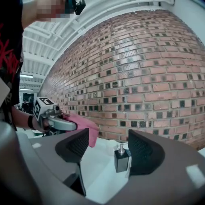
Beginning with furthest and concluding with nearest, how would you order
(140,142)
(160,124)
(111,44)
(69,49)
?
(69,49) → (111,44) → (160,124) → (140,142)

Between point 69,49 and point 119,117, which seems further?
point 69,49

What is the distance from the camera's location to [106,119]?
50.5cm

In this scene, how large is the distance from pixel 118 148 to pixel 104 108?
326 mm

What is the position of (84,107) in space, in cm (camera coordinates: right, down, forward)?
(-19.6, 5.0, 64.7)

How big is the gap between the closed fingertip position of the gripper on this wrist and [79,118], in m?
0.123

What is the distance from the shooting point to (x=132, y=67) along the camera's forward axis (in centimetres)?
37.0

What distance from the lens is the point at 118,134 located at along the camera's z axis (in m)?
0.447

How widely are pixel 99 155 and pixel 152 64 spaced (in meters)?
0.771

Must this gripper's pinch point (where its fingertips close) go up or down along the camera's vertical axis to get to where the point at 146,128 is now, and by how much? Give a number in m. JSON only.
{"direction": "down", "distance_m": 0.137}

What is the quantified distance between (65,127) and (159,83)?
0.533 meters

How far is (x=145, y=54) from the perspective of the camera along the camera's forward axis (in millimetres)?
306

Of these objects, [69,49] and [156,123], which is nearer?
[156,123]

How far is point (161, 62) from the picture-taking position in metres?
0.252

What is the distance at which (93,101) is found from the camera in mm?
571

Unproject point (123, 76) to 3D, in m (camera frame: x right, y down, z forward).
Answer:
(0.152, -0.194, 0.414)

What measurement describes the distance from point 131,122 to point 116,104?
0.174 m

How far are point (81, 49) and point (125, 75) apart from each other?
0.814 meters

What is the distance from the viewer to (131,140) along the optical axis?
0.076 meters

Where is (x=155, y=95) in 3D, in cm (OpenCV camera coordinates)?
(33.6, -4.5, 30.1)

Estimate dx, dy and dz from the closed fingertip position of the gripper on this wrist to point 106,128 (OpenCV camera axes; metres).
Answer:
(0.027, 0.180, 0.397)

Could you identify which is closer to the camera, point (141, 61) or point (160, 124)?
point (160, 124)

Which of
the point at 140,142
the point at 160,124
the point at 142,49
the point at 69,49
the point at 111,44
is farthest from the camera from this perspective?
the point at 69,49

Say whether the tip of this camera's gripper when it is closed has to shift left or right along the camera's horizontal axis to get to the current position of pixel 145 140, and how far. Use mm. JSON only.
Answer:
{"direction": "right", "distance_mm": 38}

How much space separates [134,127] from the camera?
1.247 ft

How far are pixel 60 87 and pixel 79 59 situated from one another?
62.7cm

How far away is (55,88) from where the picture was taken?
119.7cm
